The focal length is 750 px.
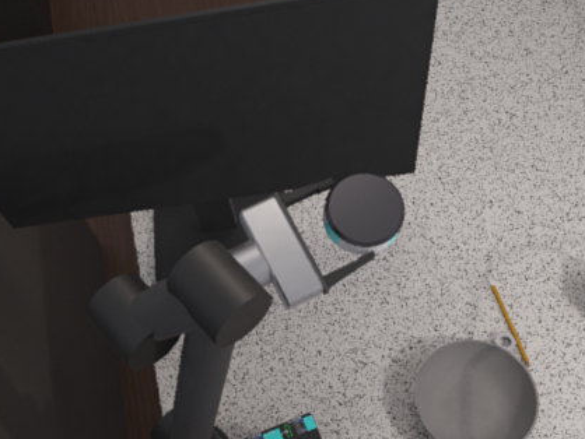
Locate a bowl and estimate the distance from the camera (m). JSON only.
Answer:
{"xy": [476, 397], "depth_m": 1.052}

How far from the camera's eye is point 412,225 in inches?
46.87

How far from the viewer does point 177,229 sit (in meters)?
1.205

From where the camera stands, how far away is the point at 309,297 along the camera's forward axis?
772mm

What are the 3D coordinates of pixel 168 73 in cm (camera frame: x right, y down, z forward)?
(-14.0, -16.5, 84.3)

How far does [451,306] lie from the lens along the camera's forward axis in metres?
1.122

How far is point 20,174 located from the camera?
0.978 m

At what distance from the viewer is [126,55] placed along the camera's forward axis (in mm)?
809

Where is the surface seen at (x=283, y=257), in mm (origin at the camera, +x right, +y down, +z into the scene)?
(-9, 40, 776)

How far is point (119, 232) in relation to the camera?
78.55 inches

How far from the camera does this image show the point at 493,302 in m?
1.121
